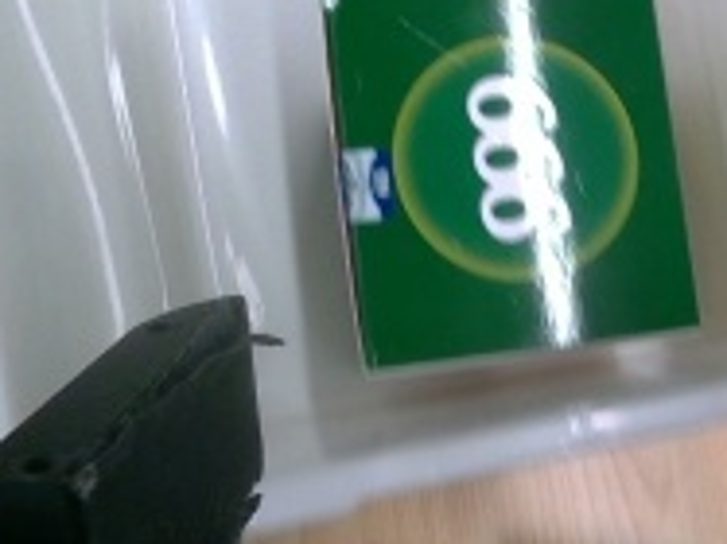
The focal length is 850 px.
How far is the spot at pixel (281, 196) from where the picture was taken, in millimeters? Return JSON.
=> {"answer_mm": 264}
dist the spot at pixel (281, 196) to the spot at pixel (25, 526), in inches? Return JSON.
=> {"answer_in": 7.9}
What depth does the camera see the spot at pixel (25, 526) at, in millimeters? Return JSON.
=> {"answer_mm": 67}
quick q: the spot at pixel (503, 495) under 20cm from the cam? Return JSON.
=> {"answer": false}
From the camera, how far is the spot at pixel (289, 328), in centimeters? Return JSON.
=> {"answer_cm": 26.0}
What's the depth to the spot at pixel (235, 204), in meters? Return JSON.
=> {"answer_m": 0.265}
